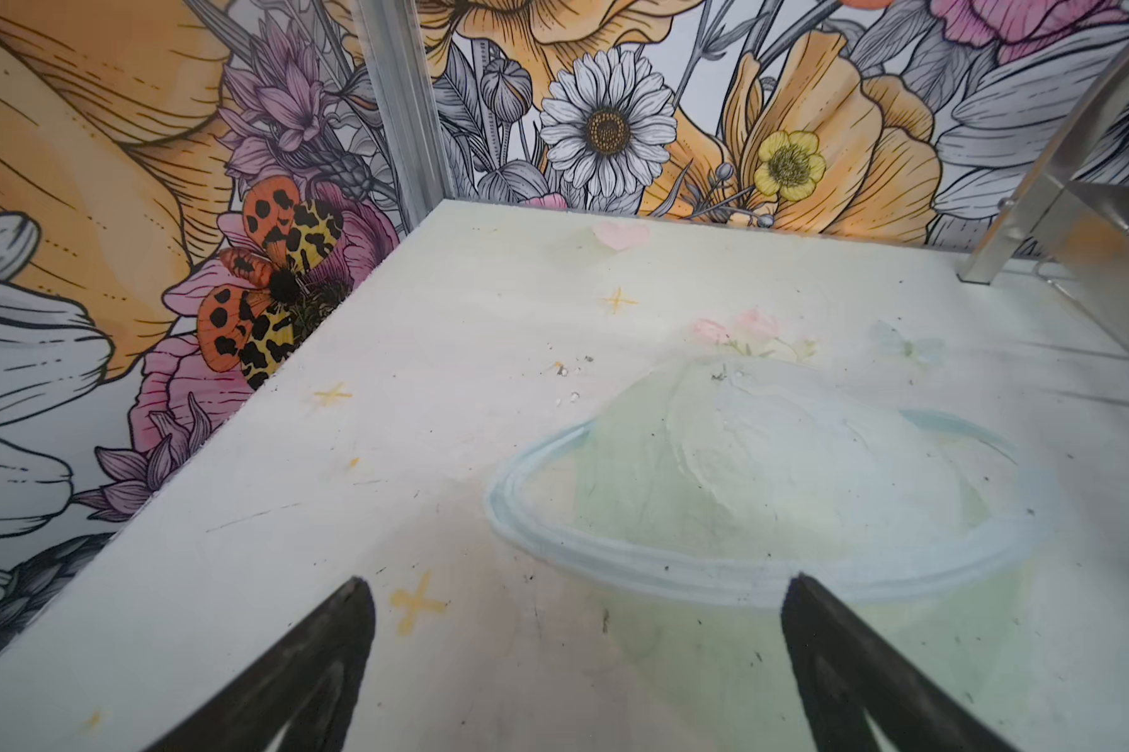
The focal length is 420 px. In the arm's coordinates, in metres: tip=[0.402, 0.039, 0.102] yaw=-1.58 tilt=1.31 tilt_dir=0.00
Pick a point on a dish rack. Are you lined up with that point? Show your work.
Dish rack: at (1019, 222)
Where the gripper would land if lowered vertically: (579, 710)
Error right in the image ≈ 0.300 m
Error up in the image ≈ 0.235 m
Image right, in the arm's axes = (cos(yaw), sin(yaw)) = (cos(-1.58), sin(-1.58)) = (-0.009, -1.000)
Image up, in the arm's axes = (-sin(yaw), cos(yaw)) = (1.000, -0.009)
Move = error right × image right + error up × image up = 0.300 × (-0.009, -1.000) + 0.235 × (1.000, -0.009) = (0.232, -0.302) m
Goal = tip + move = (0.402, 0.039) + (0.232, -0.302) = (0.634, -0.263) m
Distance to move = √(0.232² + (-0.302)²) = 0.381 m
Lined up (within 0.02 m)? 0.381 ≥ 0.02, so no
